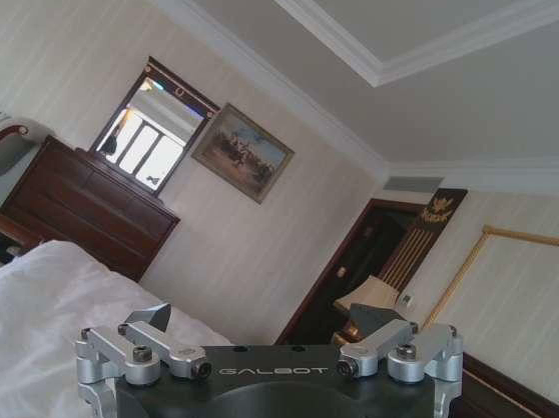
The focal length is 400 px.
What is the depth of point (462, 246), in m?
2.636
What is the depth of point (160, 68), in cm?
329.9
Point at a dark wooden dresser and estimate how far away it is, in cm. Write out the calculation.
Position in the image: (68, 196)
Opposite edges: (27, 170), (154, 255)
Size in the image = √((154 - 27)² + (255 - 170)²) = 153 px
Real size ≈ 111.2 cm
Depth = focal length · real size / size in the image = 400 · 111.2 / 153 = 290.7 cm
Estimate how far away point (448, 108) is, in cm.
256.0
